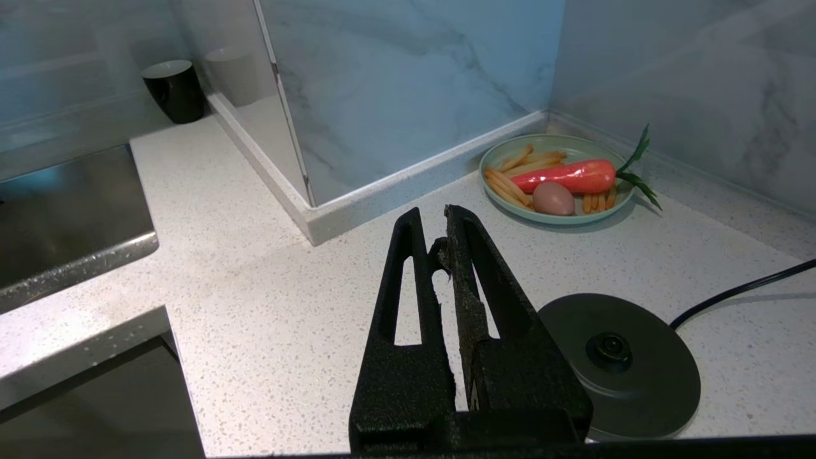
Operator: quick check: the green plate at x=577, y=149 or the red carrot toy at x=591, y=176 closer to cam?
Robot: red carrot toy
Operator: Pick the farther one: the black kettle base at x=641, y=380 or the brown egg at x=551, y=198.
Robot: brown egg
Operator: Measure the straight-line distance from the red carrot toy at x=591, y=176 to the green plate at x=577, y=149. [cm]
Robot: 11.1
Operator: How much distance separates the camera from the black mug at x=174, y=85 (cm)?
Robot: 74.7
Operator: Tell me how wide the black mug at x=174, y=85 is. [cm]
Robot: 8.8
